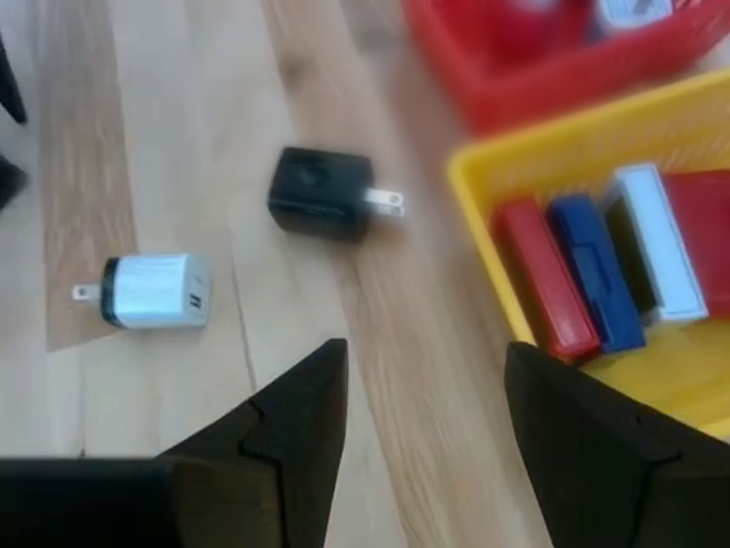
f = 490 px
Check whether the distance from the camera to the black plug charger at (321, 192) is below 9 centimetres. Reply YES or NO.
NO
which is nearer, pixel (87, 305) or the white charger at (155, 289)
the white charger at (155, 289)
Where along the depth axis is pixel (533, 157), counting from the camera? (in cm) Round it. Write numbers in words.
eighteen centimetres
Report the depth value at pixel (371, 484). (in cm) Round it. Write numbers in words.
nineteen centimetres
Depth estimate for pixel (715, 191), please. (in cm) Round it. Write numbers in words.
twenty centimetres
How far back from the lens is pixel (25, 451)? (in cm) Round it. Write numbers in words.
twenty-one centimetres
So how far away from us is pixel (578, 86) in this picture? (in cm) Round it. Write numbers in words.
twenty-one centimetres
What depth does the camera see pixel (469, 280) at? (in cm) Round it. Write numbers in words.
twenty-two centimetres
